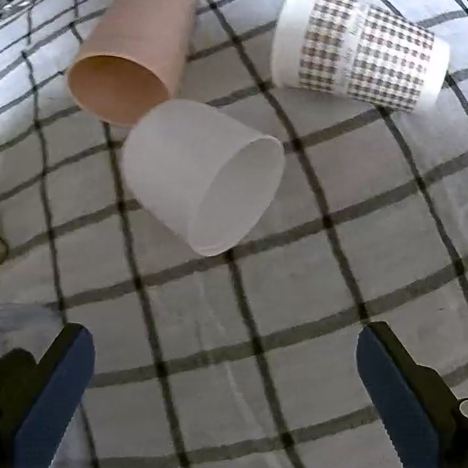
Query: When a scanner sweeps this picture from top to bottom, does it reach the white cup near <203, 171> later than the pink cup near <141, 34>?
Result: Yes.
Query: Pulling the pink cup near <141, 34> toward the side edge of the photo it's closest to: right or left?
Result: Left.
